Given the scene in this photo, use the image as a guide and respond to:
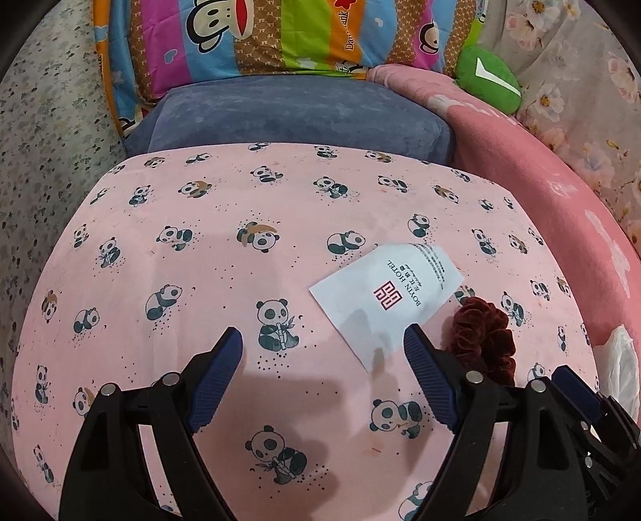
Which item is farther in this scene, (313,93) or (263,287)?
(313,93)

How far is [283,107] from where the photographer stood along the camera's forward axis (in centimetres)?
38.5

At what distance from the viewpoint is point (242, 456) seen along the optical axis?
0.099 metres

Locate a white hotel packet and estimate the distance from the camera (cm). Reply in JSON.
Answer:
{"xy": [387, 297], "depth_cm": 16.1}

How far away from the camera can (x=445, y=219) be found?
238 millimetres

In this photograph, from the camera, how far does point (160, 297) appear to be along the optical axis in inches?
5.93

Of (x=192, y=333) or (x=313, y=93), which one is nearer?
(x=192, y=333)

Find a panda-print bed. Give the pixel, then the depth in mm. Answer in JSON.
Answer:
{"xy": [200, 281], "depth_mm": 163}

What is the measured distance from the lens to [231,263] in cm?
17.6

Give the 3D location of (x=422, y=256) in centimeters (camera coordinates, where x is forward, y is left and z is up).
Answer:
(17.5, -7.6, 0.3)

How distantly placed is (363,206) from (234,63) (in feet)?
2.113

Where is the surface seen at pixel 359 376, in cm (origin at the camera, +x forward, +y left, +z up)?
(13.7, -2.4, -7.0)

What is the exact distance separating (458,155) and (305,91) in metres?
0.436

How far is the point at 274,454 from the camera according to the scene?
4.05 inches

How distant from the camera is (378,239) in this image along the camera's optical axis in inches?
8.12

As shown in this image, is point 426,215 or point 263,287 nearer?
point 263,287

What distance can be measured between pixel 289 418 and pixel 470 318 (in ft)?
0.427

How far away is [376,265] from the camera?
171 millimetres

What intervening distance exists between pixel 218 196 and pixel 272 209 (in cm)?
5.8
